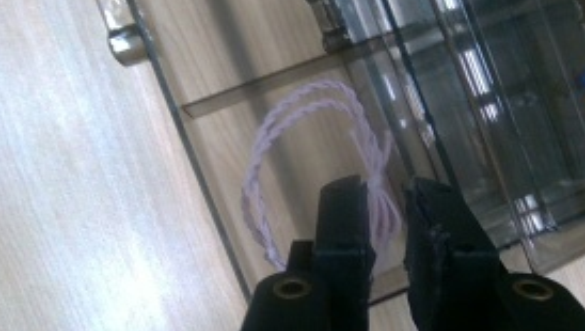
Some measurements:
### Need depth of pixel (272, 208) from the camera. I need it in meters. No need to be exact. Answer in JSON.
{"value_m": 0.22}

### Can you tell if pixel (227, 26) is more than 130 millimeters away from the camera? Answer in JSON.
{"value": true}

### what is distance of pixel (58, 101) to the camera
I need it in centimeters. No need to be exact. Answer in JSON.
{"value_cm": 22}

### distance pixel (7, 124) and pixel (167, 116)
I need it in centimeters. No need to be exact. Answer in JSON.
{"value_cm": 7}

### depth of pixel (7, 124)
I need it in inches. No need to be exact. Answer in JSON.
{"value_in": 9}

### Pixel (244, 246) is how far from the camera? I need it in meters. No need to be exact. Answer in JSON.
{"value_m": 0.22}

